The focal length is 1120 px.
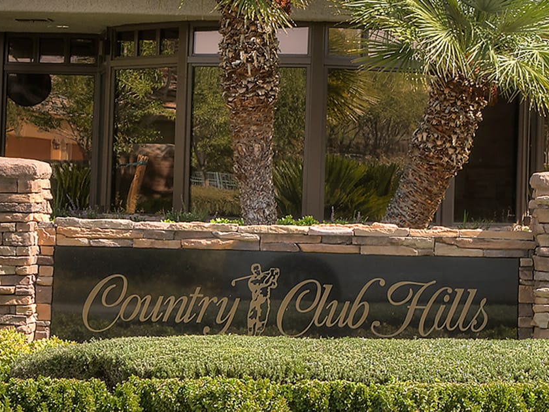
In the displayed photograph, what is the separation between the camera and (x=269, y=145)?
11027mm

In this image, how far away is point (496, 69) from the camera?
859 cm

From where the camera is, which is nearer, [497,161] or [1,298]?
[1,298]

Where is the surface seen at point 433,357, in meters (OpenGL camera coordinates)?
(0.81, -0.77, -5.66)

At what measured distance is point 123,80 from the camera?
13.9 meters

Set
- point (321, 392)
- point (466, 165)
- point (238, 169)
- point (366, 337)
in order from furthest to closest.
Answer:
point (466, 165) > point (238, 169) > point (366, 337) > point (321, 392)

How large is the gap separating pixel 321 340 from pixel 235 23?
484cm

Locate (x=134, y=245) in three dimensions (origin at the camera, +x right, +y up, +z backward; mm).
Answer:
(-913, -261, -7475)

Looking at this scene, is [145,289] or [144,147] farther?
[144,147]

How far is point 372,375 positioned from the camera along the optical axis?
544 cm

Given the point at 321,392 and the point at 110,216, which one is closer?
the point at 321,392

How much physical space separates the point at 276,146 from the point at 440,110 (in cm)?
384

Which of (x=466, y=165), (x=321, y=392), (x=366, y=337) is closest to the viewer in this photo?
(x=321, y=392)

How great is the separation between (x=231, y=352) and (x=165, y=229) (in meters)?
1.91

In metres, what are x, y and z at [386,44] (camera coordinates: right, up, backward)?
(0.98, 1.41, -9.75)

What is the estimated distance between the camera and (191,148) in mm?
13144

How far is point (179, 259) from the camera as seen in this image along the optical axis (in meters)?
7.38

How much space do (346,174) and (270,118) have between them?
2325 millimetres

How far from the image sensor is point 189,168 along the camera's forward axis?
13169 millimetres

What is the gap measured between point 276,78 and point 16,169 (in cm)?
374

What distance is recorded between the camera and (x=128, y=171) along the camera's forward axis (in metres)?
14.0

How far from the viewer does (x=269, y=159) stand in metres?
11.1

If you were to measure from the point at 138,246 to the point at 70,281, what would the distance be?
1.69 ft
